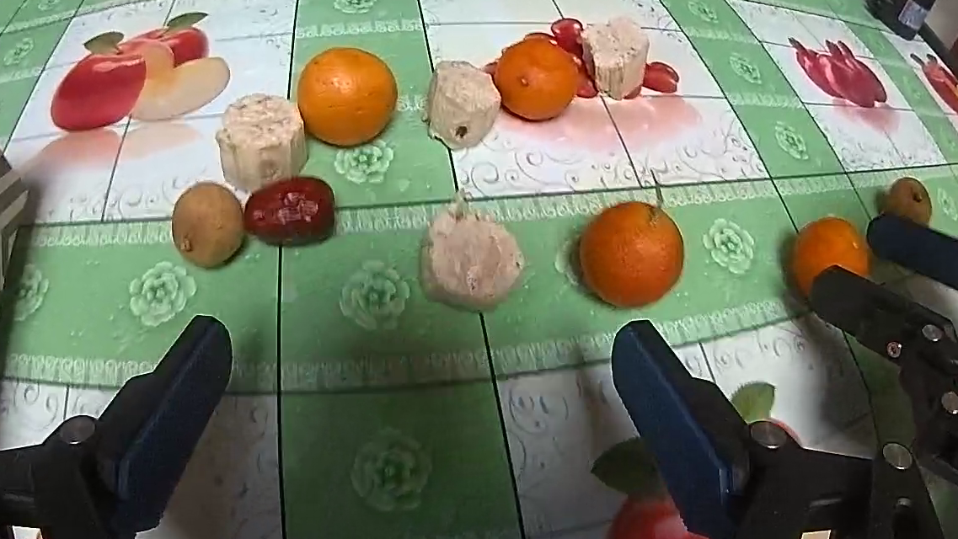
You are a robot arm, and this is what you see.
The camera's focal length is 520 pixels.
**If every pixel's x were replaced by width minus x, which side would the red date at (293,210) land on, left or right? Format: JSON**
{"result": "right"}

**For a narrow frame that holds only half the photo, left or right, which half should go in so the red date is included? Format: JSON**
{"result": "left"}

